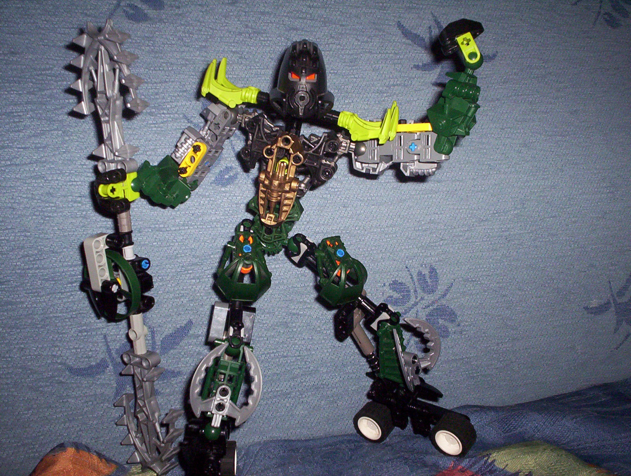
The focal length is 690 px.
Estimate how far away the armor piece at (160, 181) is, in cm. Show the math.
Edge pixels: (139, 166), (190, 196)
Actual size ~ 3.4 cm
Apparent size = sqrt((190 - 139)**2 + (196 - 166)**2) = 59 px
Distance from the camera = focal length * actual size / apparent size = 690 * 3.4 / 59 = 39.8 cm
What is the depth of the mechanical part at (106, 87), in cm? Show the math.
Edge pixels: (108, 19), (127, 172)
Actual size ~ 8.7 cm
Apparent size = sqrt((127 - 108)**2 + (172 - 19)**2) = 154 px
Distance from the camera = focal length * actual size / apparent size = 690 * 8.7 / 154 = 39.0 cm
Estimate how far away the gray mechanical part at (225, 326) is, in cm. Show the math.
Edge pixels: (210, 322), (254, 322)
Actual size ~ 2.5 cm
Apparent size = 254 - 210 = 44 px
Distance from the camera = focal length * actual size / apparent size = 690 * 2.5 / 44 = 39.2 cm
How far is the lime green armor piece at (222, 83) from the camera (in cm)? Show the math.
Edge pixels: (205, 73), (257, 95)
Actual size ~ 3.2 cm
Apparent size = sqrt((257 - 205)**2 + (95 - 73)**2) = 56 px
Distance from the camera = focal length * actual size / apparent size = 690 * 3.2 / 56 = 39.4 cm
